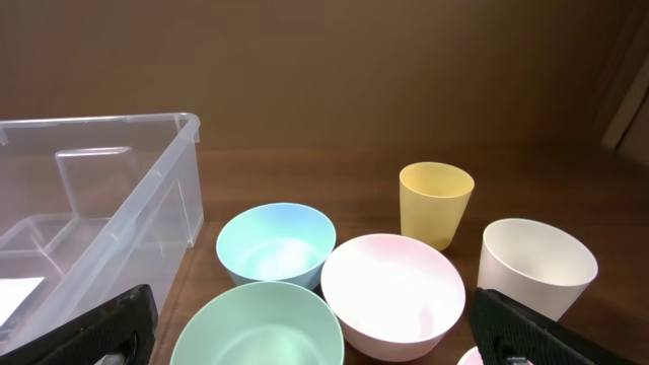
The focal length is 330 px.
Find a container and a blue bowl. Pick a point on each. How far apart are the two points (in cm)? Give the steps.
Container: at (267, 324), depth ≈ 28.8 cm
Blue bowl: at (276, 241), depth ≈ 39.0 cm
Difference in the image plane ≈ 5.5 cm
Depth difference = 39.0 - 28.8 = 10.2 cm
Distance = sqrt(difference in the image plane^2 + depth difference^2) = sqrt(5.5^2 + 10.2^2) = 11.6 cm
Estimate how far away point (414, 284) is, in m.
0.321
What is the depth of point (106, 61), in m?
0.538
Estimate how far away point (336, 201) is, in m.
0.479
